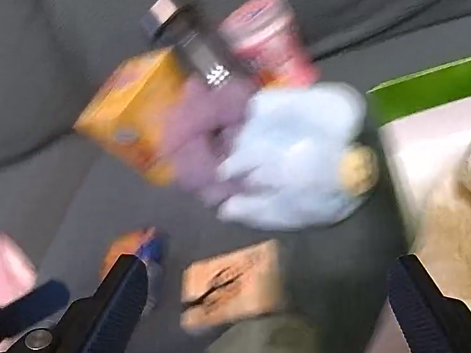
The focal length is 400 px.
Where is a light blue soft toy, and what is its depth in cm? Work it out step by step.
Location: (295, 154)
Edge pixels: (228, 156), (374, 156)
Span in pixels = 374 - 228 = 146 px
Real span ≈ 10.4 cm
Depth = focal length · real span / span in pixels = 400 · 10.4 / 146 = 28.5 cm
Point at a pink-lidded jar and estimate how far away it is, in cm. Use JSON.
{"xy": [263, 35], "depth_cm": 37.5}
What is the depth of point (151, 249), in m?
0.333
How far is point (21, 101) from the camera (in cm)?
57.1
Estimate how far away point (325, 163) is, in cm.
26.3
